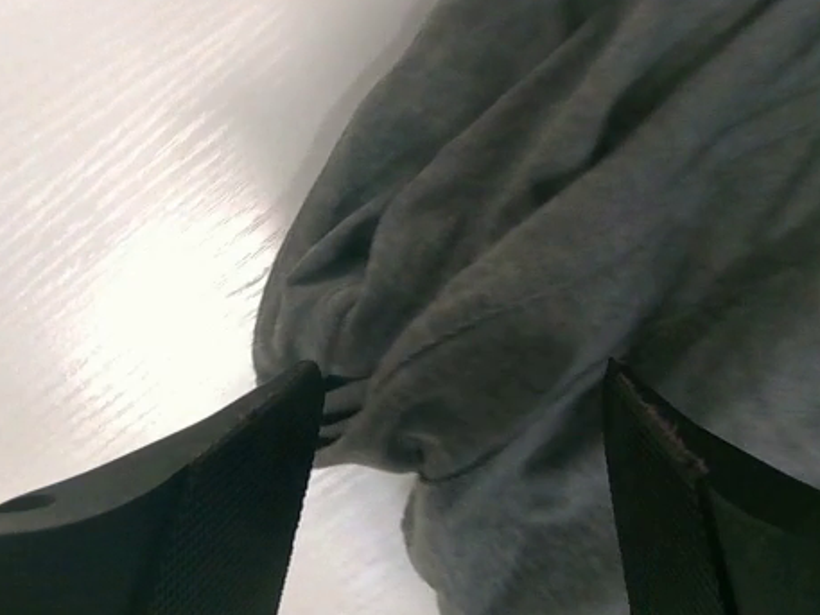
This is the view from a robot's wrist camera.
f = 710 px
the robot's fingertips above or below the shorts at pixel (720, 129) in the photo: below
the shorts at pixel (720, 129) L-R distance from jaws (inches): 2.4 to the right
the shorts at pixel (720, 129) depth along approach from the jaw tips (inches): 2.1
